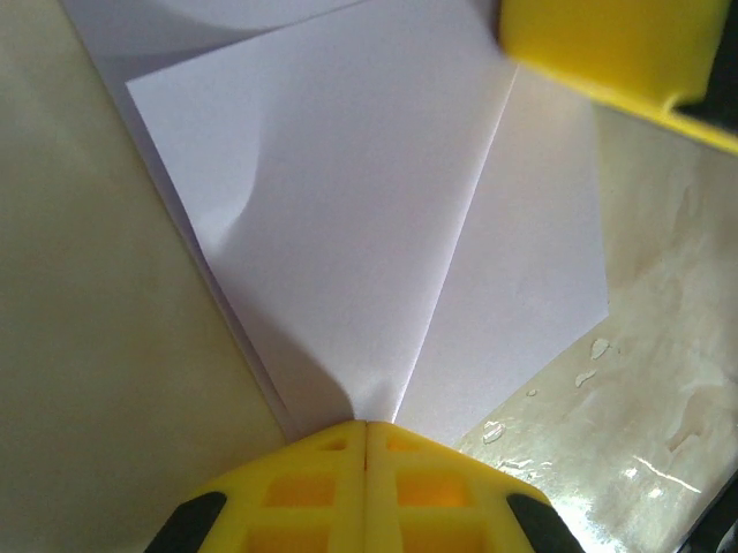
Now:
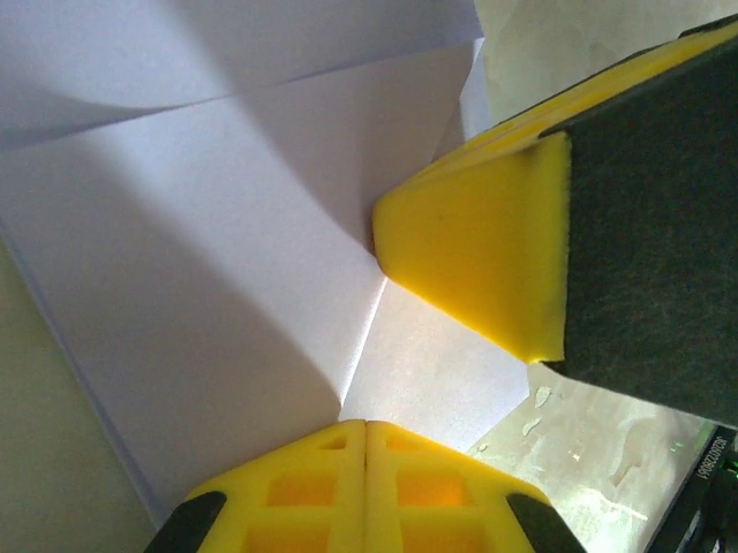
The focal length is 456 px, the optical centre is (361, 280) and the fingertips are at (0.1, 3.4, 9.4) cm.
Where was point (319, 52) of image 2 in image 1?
out of view
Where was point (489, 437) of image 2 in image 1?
[539, 383]
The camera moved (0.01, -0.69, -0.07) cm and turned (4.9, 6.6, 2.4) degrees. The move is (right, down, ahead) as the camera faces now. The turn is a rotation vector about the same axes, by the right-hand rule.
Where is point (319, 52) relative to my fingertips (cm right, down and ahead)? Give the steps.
Same point in image 1: out of view, so can't triangulate
Depth: about 7.8 cm
Right of the camera = (x - centre x) * depth / focal length = (319 - 361) * 7.8 / 456 = -0.7 cm
Down from the camera = (y - centre y) * depth / focal length = (52 - 280) * 7.8 / 456 = -3.9 cm
From the fingertips = (right, down, depth) - fingertips = (-0.7, -3.9, 7.8) - (0.1, 3.4, 9.4) = (-0.8, -7.3, -1.6) cm
Between the fingers? no
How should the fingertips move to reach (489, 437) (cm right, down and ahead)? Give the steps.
Same point in image 1: (539, 383)
Lens distortion: small
Corrected for the turn = (539, 383) rotated by (-4.9, -6.6, -2.4) degrees = (489, 414)
Shift in y = 414 - 437 = -23 px
Pixels from centre = 414 - 280 = 134 px
Depth = (focal length * move down - pixels from centre * move ahead) / shift = (456 * (-0.69) - 134 * (-0.07)) / (-23) = (-314.64 - (-9.38)) / (-23) = -305.26 / (-23) = 13.3 cm
Right of the camera = (x - centre x) * depth / focal length = (489 - 361) * 13.3 / 456 = 3.7 cm
Down from the camera = (y - centre y) * depth / focal length = (437 - 280) * 13.3 / 456 = 4.6 cm
From the fingertips = (right, down, depth) - fingertips = (3.7, 4.6, 13.3) - (0.1, 3.4, 9.4) = (3.6, 1.2, 3.9) cm
Between the fingers? no
